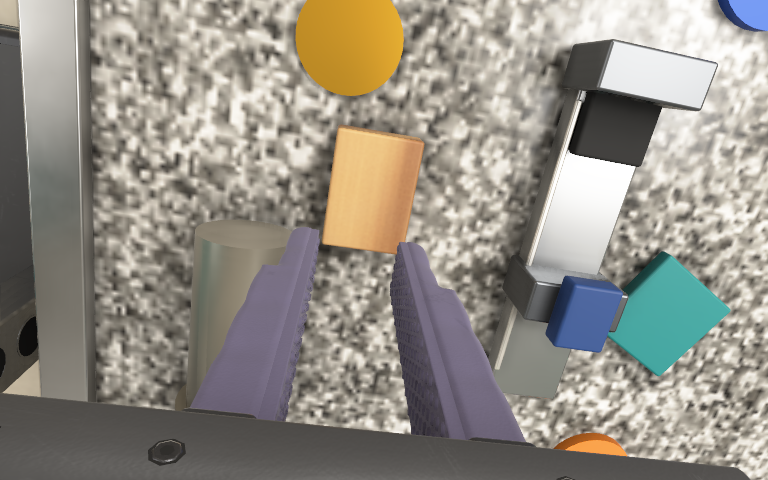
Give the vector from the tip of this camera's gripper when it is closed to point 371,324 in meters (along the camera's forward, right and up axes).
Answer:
(0.123, 0.004, -0.049)

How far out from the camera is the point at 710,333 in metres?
0.352

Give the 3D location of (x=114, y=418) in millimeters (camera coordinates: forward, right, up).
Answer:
(70, -39, -26)

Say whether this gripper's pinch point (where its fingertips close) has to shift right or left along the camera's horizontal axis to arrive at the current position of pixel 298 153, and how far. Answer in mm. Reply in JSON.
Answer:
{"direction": "left", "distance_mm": 39}

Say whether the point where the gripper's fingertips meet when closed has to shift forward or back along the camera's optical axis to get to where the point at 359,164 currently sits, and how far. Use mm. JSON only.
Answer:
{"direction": "forward", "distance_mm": 67}

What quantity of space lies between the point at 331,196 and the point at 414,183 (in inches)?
1.92

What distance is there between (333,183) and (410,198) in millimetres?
46

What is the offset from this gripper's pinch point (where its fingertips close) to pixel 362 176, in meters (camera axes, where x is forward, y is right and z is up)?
(0.069, 0.000, 0.046)

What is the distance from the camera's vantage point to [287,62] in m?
0.273

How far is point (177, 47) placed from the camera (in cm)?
26.7

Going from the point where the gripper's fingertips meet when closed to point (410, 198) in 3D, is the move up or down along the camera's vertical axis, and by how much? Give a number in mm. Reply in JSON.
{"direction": "up", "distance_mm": 33}

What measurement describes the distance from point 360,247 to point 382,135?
0.068 meters

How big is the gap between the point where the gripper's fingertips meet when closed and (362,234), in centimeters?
8.2

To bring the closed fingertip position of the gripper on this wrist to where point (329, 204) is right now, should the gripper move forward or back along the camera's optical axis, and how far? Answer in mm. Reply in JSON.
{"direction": "forward", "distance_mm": 73}

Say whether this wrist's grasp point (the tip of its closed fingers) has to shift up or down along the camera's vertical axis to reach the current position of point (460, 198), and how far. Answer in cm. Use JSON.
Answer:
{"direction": "up", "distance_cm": 3.5}

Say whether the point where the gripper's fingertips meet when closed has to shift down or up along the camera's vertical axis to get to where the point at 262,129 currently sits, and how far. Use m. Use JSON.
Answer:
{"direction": "up", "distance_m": 0.074}

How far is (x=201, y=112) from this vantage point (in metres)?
0.279

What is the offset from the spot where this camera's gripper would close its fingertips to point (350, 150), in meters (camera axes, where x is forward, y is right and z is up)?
(0.064, -0.007, 0.059)

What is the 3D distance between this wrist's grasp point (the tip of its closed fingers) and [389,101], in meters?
0.119

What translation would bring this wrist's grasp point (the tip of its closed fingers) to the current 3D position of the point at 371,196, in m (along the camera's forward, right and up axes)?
(0.073, 0.005, 0.034)
